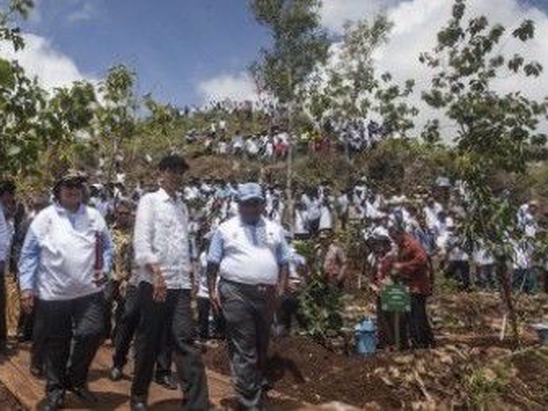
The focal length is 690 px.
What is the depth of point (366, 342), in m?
7.629
